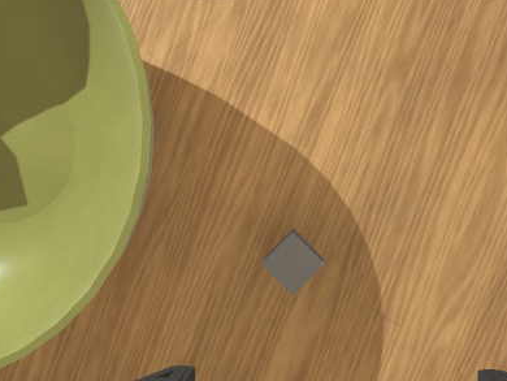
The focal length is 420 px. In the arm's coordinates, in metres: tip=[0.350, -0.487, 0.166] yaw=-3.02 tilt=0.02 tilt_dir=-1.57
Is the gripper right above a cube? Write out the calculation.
Cube: pixel (293, 262)
Going straight down, the gripper lands at: (319, 292)
Offset right in the picture ≈ -0.013 m
Offset up in the picture ≈ 0.019 m
Picture right, in the arm's axes = (cos(yaw), sin(yaw)) = (cos(-3.02), sin(-3.02)) = (-0.993, -0.121)
Picture up, in the arm's axes = (-sin(yaw), cos(yaw)) = (0.121, -0.993)
Move = offset right * picture right + offset up * picture up = -0.013 * (-0.993, -0.121) + 0.019 * (0.121, -0.993) = (0.015, -0.017) m
New position = tip + move = (0.350, -0.487) + (0.015, -0.017) = (0.365, -0.504) m
Length of the move = sqrt(0.015^2 + (-0.017)^2) = 0.023 m
Lined up (within 0.02 m)? 0.023 >= 0.02, so no
